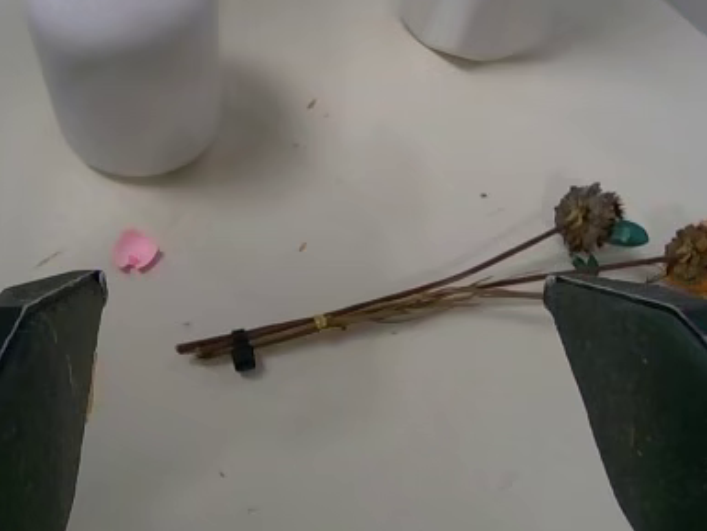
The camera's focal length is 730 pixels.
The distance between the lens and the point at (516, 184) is thirty-three centimetres.
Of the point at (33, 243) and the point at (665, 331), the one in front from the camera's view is the point at (665, 331).
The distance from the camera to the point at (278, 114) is thirty-three centimetres.
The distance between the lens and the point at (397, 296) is twenty-eight centimetres.
